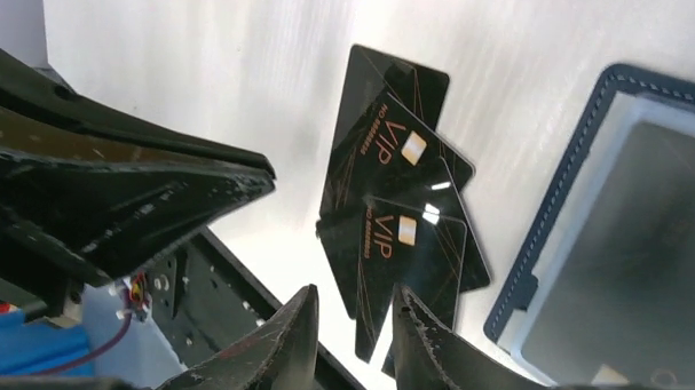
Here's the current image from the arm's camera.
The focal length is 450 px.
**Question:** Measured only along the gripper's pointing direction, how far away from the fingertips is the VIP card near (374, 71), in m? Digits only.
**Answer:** 0.09

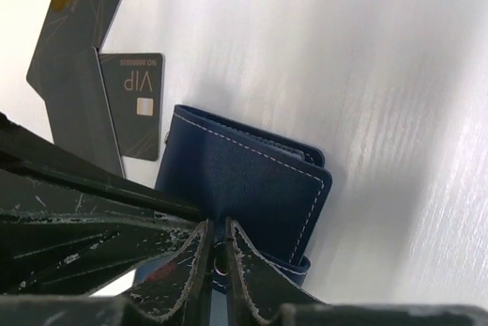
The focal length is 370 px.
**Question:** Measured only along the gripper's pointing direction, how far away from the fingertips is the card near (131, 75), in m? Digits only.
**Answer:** 0.08

